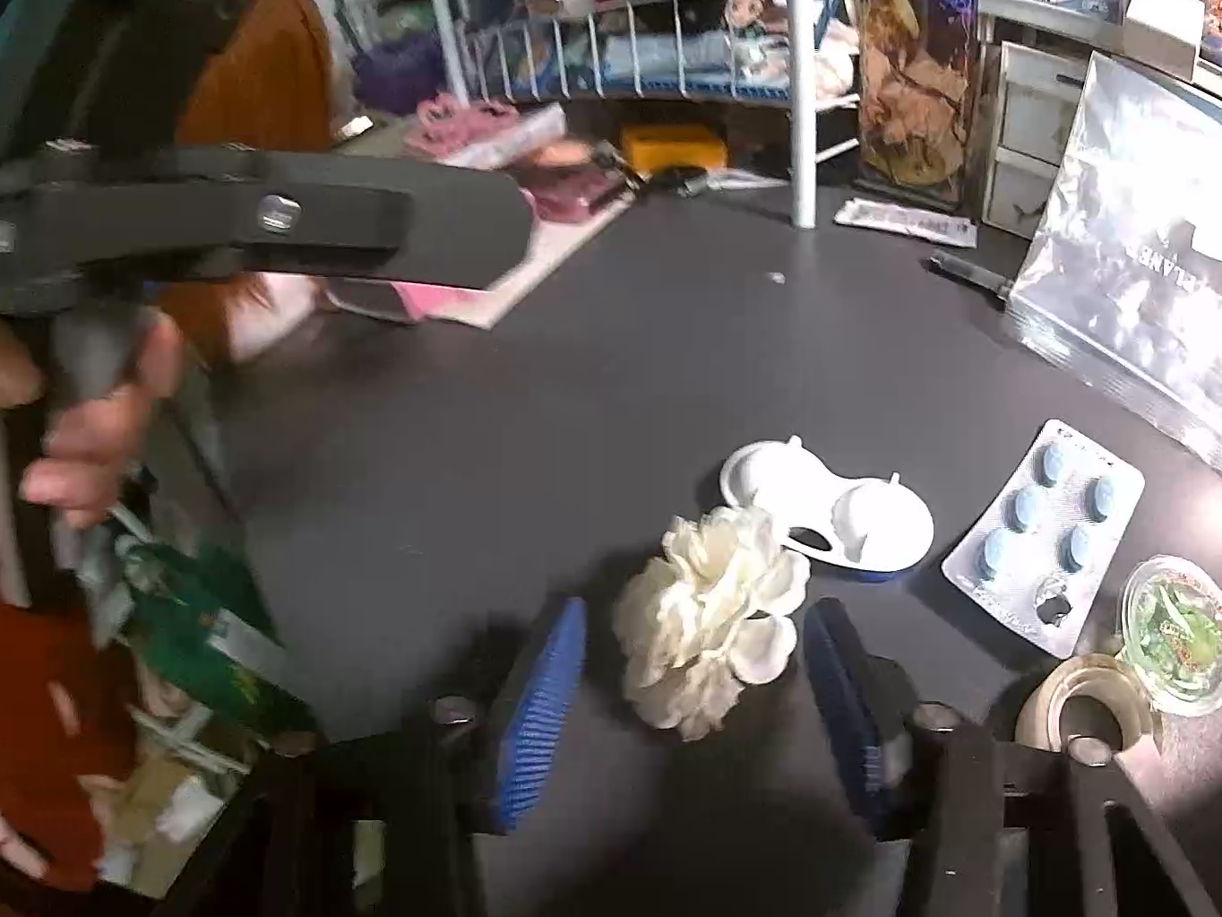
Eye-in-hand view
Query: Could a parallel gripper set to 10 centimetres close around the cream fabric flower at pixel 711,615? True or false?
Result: true
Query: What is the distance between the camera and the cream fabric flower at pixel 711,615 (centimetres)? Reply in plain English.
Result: In camera coordinates, the cream fabric flower at pixel 711,615 has a depth of 10.8 centimetres.
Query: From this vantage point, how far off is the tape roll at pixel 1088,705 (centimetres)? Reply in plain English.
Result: The tape roll at pixel 1088,705 has a depth from the camera of 10.6 centimetres.
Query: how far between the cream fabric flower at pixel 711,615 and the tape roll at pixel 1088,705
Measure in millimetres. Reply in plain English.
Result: Measured in 3D, the distance from the cream fabric flower at pixel 711,615 to the tape roll at pixel 1088,705 is 105 millimetres.
